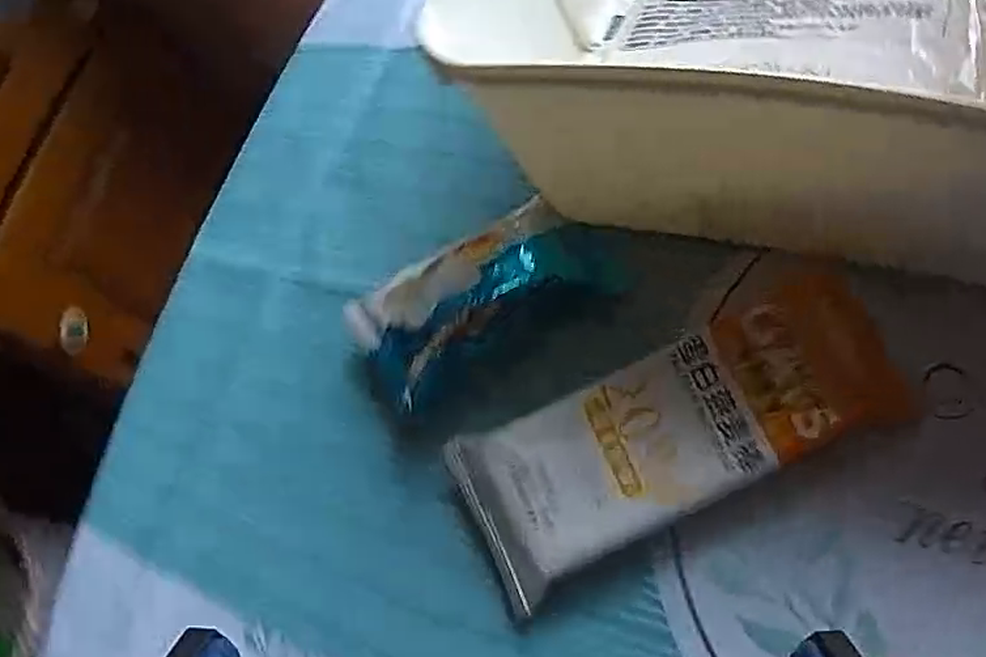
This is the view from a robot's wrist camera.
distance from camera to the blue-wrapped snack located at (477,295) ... 9.4 inches
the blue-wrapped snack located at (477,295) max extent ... 3.1 inches
